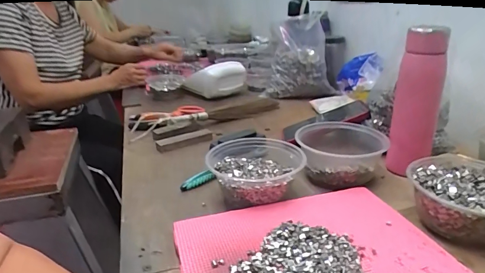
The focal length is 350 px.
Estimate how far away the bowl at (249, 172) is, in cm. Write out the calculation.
Edge pixels: (204, 163), (306, 163)
True size: about 14.4 cm
Size in pixels = 306 - 204 = 102 px
Distance = focal length * true size / size in pixels = 350 * 14.4 / 102 = 49.4 cm
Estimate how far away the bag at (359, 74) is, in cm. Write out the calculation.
Edge pixels: (374, 52), (349, 96)
True size: about 12.6 cm
Size in pixels = sqrt((374 - 349)^2 + (96 - 52)^2) = 51 px
Distance = focal length * true size / size in pixels = 350 * 12.6 / 51 = 86.5 cm
